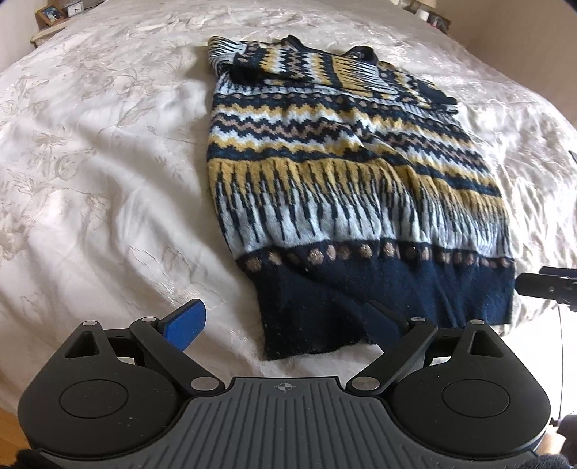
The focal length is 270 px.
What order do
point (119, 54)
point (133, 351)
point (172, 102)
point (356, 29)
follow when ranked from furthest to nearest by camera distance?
point (356, 29), point (119, 54), point (172, 102), point (133, 351)

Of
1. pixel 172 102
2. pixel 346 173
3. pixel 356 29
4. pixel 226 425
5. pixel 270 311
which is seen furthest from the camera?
pixel 356 29

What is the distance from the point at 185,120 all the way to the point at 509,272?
0.401 m

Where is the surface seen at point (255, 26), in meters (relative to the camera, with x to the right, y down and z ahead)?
(-0.071, -0.454, 0.457)

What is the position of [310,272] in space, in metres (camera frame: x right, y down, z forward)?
(0.015, 0.026, 0.185)

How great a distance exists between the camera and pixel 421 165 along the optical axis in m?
0.265

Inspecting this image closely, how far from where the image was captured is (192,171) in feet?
0.671

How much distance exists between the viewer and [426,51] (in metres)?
0.614

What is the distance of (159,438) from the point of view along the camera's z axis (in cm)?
3.8

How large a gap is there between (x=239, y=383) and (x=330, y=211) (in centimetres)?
15.6

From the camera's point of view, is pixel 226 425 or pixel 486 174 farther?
pixel 486 174

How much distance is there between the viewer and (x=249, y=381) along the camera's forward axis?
6.0 cm

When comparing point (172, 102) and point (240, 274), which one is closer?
point (240, 274)

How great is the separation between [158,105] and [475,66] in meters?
1.047

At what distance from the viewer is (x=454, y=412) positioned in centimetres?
4.2

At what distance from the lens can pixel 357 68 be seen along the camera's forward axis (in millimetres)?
365

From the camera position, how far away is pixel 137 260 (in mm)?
164

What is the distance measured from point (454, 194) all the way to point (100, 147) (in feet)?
1.241

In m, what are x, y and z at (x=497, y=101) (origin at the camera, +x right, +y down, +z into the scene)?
(0.497, -0.319, 0.438)

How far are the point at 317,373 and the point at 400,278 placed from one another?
0.100 m

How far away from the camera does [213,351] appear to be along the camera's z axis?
0.517ft

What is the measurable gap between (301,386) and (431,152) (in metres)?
0.315

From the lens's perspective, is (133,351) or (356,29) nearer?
(133,351)
